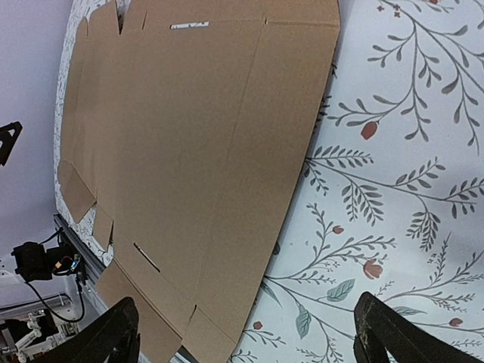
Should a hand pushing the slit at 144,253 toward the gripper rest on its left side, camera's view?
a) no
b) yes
b)
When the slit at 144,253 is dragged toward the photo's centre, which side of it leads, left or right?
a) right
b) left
a)
